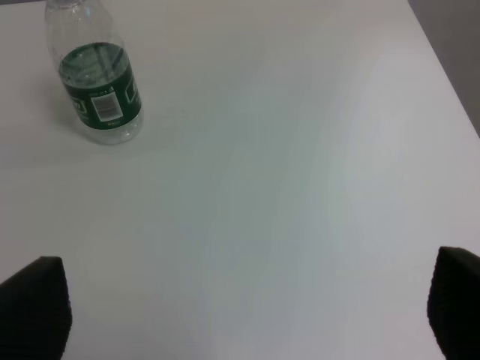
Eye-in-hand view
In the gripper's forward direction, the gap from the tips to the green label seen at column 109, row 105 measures 0.289 m.
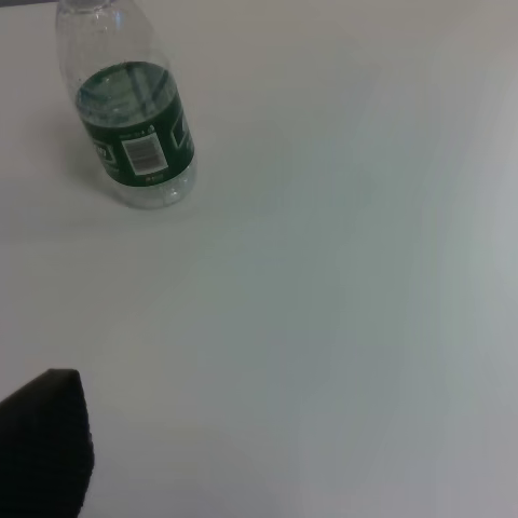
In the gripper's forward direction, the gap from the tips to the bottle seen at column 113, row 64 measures 0.271 m.
